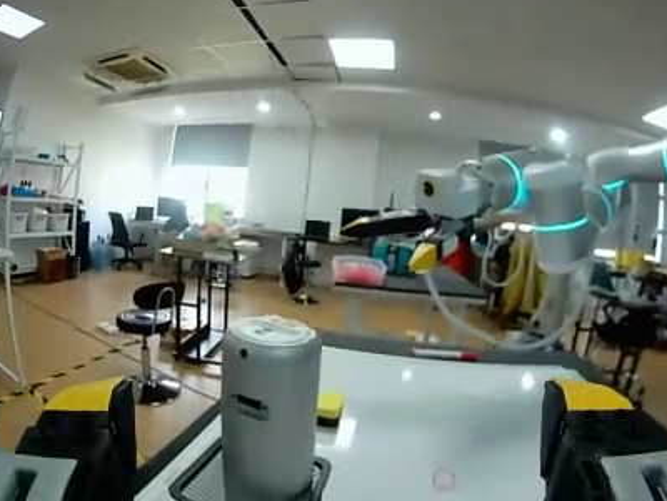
Which one is more in the foreground, point <486, 496> or the grey inspection probe at <270, 411>? Answer in a sentence.
Out of point <486, 496> and the grey inspection probe at <270, 411>, closest to the camera is the grey inspection probe at <270, 411>.
Okay, point <366, 119> versus point <112, 348>: which one's closer to the camera? Answer in a sentence.
When point <366, 119> and point <112, 348> are compared by distance to the camera, the closer is point <112, 348>.
At what distance from the camera does point <99, 334> appear? [m] Answer in a sentence.
Seen from the camera, point <99, 334> lies at a depth of 2.22 m.
What's the distance from my viewpoint to point <309, 283>? [m] Answer in a sentence.
From the viewpoint of this photo, point <309, 283> is 4.88 m away.
At what distance from the camera does point <394, 311> appear? [m] Answer in a sentence.
Relative to the camera, point <394, 311> sits at a depth of 3.85 m.
What's the camera's distance to point <120, 231>? [m] Answer in a sentence.
Relative to the camera, point <120, 231> sits at a depth of 4.42 m.
Please compute the straight-line distance between point <99, 334> and the grey inspection probe at <270, 411>. [m] Answer in a sentence.
The distance from point <99, 334> to the grey inspection probe at <270, 411> is 2.78 m.
